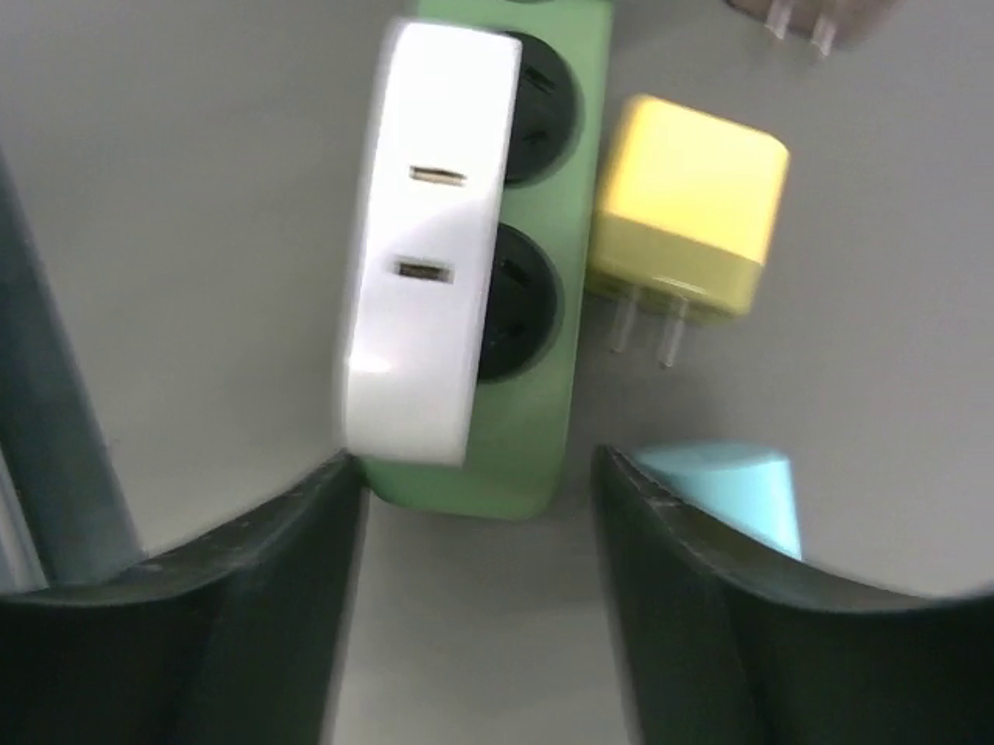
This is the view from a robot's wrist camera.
Prompt: What is the remaining forward travel for the fingers to reach the loose yellow plug at pixel [684, 202]? Measure in cm.
Response: Approximately 4.2 cm.

Prompt: Does the ray from the fingers go within 3 cm of the loose yellow plug at pixel [684, 202]? Answer yes or no.
Response: No

Prompt: Left/right offset of the long white plug at pixel [426, 233] with respect to the end effector? Measure in cm.
Response: Should be 0.6 cm left.

